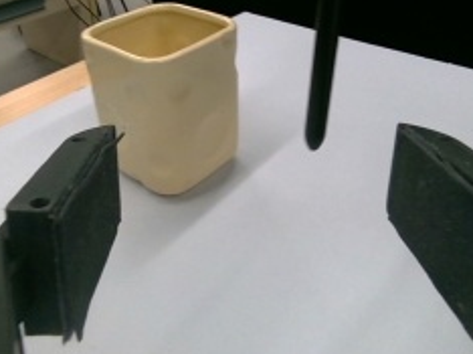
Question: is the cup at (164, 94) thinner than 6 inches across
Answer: Yep

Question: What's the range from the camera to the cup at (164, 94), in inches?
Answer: 10.1 inches

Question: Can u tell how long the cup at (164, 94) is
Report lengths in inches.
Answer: 5.3 inches

